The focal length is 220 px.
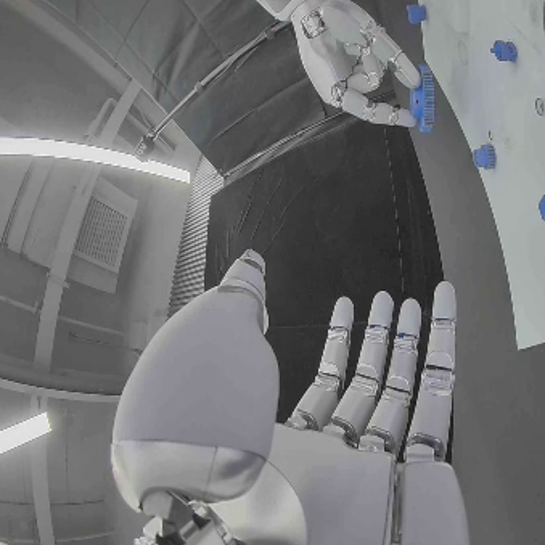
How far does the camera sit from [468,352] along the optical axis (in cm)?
24.5

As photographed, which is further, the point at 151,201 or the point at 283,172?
the point at 151,201

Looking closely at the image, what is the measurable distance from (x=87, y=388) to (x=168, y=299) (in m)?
1.076

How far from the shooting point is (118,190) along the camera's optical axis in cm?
192.7

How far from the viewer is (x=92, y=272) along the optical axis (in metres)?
1.721

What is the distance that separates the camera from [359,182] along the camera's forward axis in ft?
2.925

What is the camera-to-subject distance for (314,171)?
107.0 cm

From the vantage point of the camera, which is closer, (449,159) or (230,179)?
(449,159)

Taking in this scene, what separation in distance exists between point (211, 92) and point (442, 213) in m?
1.289

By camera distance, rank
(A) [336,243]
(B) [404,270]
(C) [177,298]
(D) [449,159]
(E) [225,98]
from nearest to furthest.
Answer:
(D) [449,159]
(B) [404,270]
(A) [336,243]
(E) [225,98]
(C) [177,298]

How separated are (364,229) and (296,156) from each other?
0.553 m

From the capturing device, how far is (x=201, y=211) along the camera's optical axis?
1.807 metres

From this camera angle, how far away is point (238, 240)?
1.346 metres

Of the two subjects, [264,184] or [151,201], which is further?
[151,201]

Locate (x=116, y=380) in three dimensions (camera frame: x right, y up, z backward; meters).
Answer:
(-1.541, -0.805, -1.718)

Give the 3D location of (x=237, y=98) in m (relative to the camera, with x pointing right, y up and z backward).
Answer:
(-0.211, 0.839, -1.174)

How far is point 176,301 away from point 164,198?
3.405 feet

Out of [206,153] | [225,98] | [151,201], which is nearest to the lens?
[225,98]

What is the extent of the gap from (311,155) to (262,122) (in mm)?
417

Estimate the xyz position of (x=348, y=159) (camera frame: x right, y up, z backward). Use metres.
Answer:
(0.349, 0.429, -0.951)

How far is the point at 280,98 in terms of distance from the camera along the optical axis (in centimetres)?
117.4

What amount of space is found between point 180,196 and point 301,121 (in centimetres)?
160.0

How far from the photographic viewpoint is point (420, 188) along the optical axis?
704 mm
